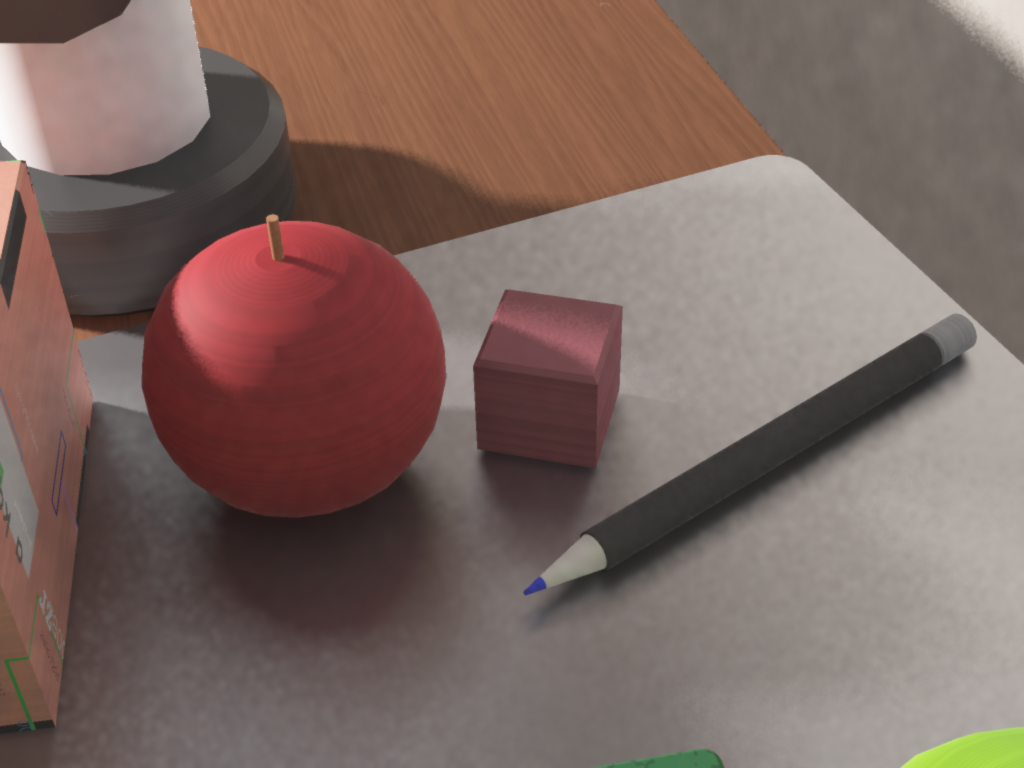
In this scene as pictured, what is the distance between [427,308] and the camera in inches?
12.77

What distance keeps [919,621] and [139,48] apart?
23.6cm

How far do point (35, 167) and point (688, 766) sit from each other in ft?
0.80

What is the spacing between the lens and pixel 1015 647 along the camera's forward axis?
307 millimetres

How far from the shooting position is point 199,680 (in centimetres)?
30.5

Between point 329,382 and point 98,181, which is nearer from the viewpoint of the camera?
point 329,382

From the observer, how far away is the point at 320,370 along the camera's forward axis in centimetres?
29.9

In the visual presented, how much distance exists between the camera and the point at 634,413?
1.194 ft

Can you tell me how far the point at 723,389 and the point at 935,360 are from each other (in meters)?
0.05

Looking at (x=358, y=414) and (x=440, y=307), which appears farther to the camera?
(x=440, y=307)

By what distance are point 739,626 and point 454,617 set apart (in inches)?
2.42

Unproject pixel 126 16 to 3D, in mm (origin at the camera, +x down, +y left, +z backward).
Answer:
(-92, 97, -365)

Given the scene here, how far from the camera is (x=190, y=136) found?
400 mm

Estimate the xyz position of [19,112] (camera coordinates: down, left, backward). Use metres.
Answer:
(-0.071, 0.129, -0.381)

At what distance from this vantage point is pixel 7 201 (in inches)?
12.24

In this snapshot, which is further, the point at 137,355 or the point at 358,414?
the point at 137,355

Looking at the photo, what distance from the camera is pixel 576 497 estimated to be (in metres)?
0.34

